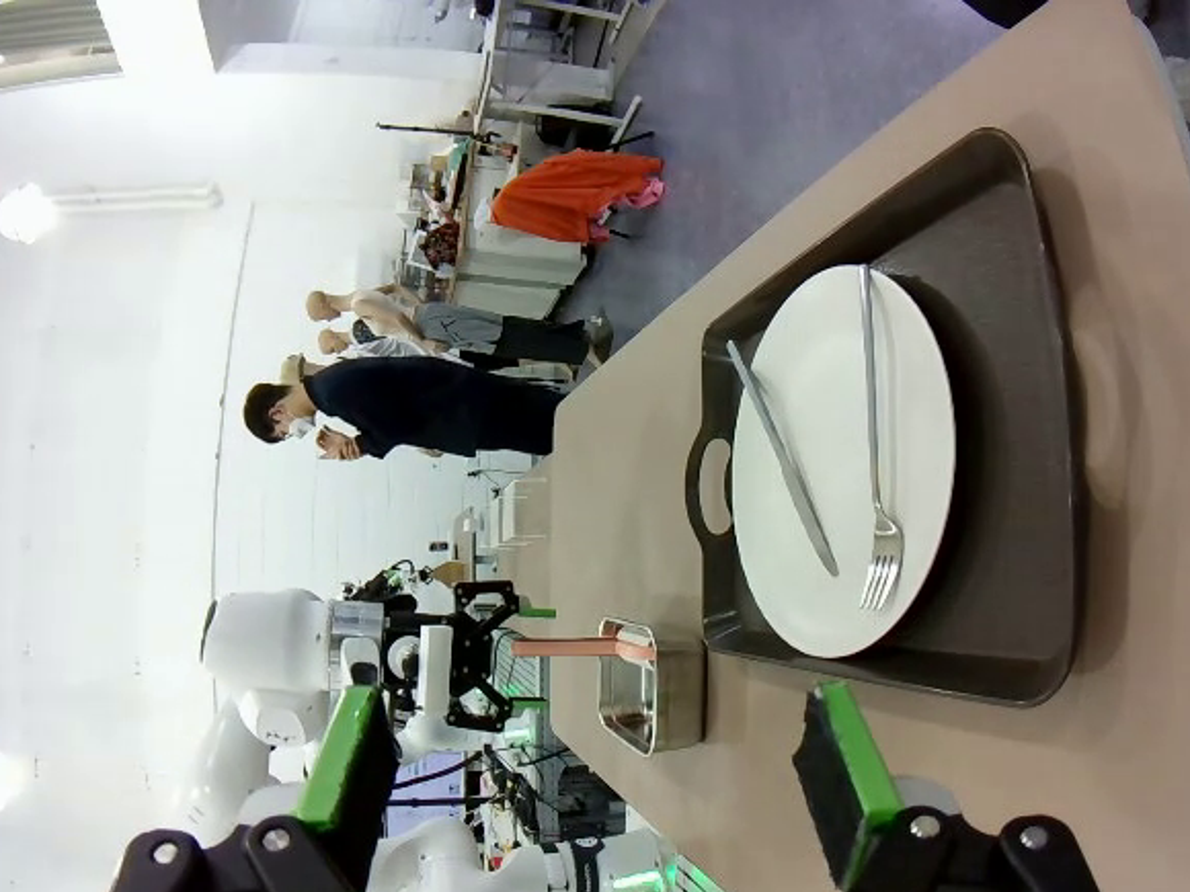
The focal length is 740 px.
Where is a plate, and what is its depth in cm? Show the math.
Position in the image: (807, 363)
Endpoints: (823, 657), (859, 300)
Apparent span = √((859 − 823)² + (657 − 300)²) = 359 px
Actual span ≈ 23.6 cm
Distance = focal length × actual span ÷ apparent span = 740 × 23.6 ÷ 359 = 48.6 cm
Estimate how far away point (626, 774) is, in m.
0.902
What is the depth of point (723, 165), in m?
2.629
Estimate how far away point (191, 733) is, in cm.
399.8
